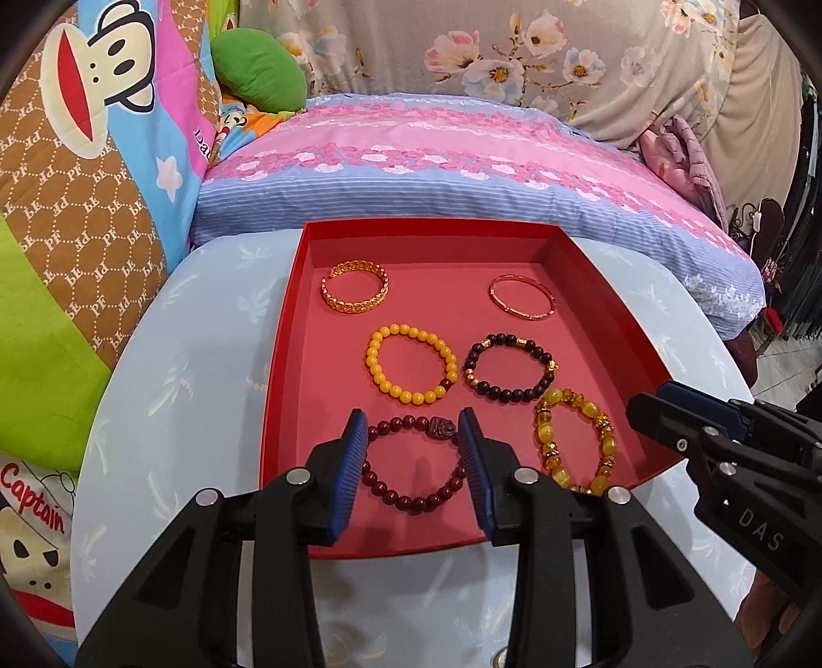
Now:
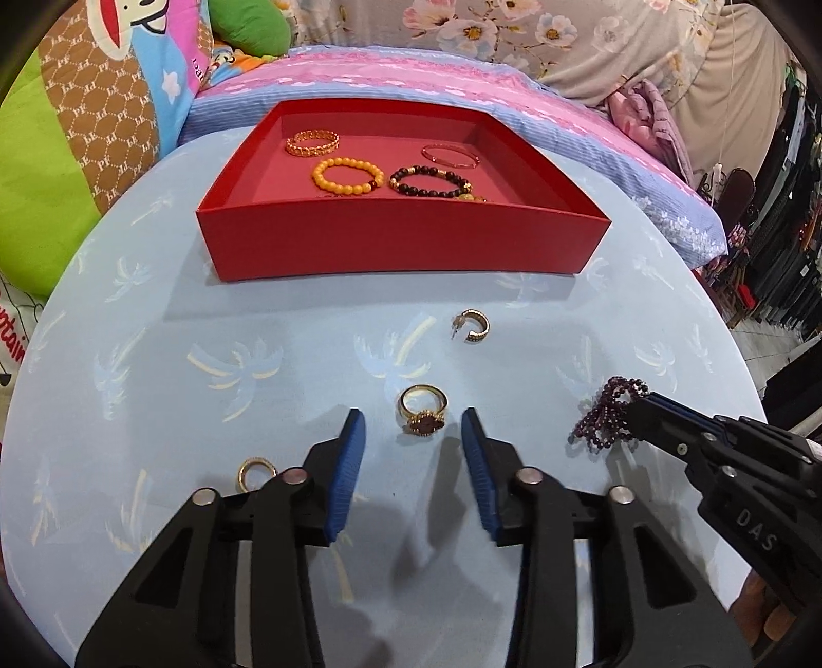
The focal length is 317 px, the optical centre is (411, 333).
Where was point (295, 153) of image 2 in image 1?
[336, 307]
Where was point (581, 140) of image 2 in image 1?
[638, 221]
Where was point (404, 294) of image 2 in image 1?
[497, 562]
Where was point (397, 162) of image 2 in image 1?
[465, 322]
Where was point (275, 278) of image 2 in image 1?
[356, 554]
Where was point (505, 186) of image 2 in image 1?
[586, 345]
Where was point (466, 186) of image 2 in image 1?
[551, 367]
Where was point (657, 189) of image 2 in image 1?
[709, 263]
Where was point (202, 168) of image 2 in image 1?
[220, 317]
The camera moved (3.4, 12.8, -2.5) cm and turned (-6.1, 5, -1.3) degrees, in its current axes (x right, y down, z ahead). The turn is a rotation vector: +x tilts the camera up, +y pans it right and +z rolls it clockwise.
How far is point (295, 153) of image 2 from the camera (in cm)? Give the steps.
Same point in image 1: (336, 307)
Lens distortion: too large to triangulate
Depth ≈ 25.6 cm
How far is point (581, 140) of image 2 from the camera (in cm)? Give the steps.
Same point in image 1: (638, 221)
Lens distortion: too large to triangulate
Depth ≈ 42.0 cm
